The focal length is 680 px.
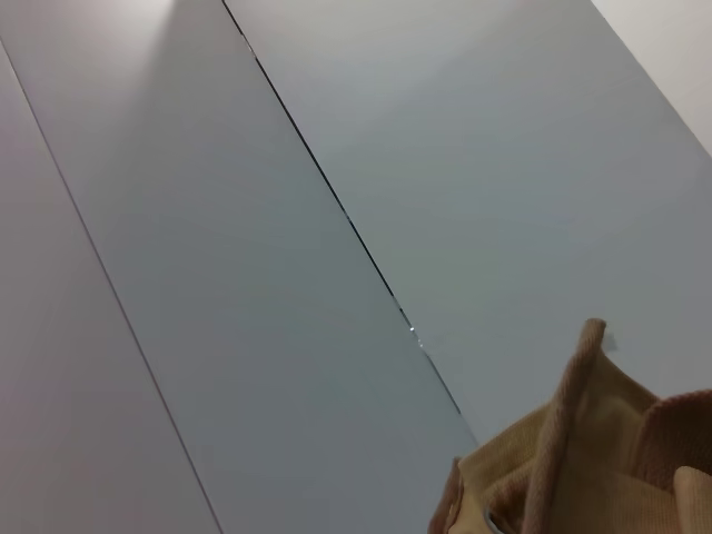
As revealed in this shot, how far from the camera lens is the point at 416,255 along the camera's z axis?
875 mm

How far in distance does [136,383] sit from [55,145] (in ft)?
0.81

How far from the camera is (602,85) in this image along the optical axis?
0.76 m

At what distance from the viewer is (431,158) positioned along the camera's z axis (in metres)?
0.87

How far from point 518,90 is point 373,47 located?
0.22 meters

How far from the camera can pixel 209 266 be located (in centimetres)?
69.1

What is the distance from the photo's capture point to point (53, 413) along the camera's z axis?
49.1 centimetres

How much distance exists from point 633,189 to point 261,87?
20.78 inches

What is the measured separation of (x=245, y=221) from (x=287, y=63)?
32.8 cm

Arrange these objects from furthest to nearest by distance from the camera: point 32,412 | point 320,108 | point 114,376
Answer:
point 320,108 > point 114,376 > point 32,412

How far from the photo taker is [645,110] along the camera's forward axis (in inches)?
29.06

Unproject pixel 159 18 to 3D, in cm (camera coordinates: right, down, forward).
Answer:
(-24.8, -33.0, 89.6)

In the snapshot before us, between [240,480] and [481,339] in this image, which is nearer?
[240,480]

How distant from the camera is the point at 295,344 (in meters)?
0.71

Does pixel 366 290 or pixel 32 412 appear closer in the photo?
pixel 32 412

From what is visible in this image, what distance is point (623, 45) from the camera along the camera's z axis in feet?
2.47

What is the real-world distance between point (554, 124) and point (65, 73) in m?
0.54

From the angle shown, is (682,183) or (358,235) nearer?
(682,183)

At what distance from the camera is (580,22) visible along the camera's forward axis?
777 mm

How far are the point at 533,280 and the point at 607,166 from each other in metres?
0.15

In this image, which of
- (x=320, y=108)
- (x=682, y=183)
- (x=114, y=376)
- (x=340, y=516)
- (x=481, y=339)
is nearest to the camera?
(x=114, y=376)

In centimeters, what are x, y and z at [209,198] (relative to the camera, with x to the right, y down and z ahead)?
(-15.5, -8.0, 75.4)

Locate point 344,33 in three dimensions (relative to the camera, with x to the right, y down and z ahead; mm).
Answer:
(-6, -326, 939)
